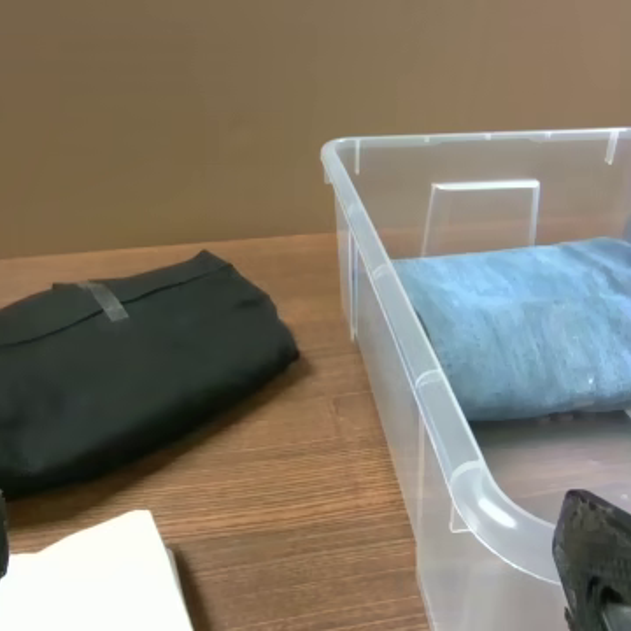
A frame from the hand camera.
- claw tip to the black garment near (60, 384) distance: 28 centimetres
- the denim near (586, 325) sideways distance from gripper: right 18 centimetres
- the container near (449, 193) lateral side vs the fingertips: right
- end effector approach offset of the denim near (586, 325): 24 centimetres
- jaw tips to the container near (449, 193) forward along the tool axis: 39 centimetres
